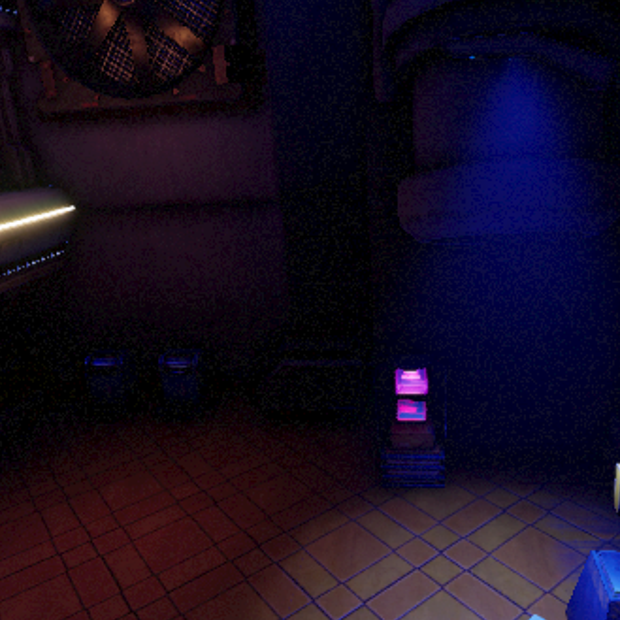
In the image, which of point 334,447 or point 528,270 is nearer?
point 528,270

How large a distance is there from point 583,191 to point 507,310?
11.7 feet

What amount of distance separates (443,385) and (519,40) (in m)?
5.63

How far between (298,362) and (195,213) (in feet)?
12.6

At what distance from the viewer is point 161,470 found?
34.8 feet

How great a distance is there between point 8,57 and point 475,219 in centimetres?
1019

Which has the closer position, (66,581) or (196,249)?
(66,581)

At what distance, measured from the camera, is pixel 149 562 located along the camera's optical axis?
8370mm

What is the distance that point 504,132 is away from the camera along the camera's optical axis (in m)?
6.24

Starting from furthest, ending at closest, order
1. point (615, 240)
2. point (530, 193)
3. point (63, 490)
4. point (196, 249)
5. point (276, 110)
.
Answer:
point (196, 249)
point (276, 110)
point (63, 490)
point (615, 240)
point (530, 193)

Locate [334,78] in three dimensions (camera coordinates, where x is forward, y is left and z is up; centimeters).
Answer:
(1243, -54, 481)

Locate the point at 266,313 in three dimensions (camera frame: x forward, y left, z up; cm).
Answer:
(1294, 88, -7)

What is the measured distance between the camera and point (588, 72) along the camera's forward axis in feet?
14.9

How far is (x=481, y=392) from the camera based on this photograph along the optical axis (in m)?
9.78

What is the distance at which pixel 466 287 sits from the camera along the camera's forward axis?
9.43 meters

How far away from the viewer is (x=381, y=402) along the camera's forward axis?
9456mm

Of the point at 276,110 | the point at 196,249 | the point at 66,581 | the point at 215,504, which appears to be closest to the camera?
the point at 66,581

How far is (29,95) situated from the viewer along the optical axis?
40.7 ft

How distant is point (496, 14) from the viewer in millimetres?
6005

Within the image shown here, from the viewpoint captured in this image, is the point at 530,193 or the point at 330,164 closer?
the point at 530,193

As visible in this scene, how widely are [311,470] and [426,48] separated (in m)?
6.76

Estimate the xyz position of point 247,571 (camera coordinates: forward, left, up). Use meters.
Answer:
(8.01, 0.79, -3.44)

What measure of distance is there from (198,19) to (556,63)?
8119mm
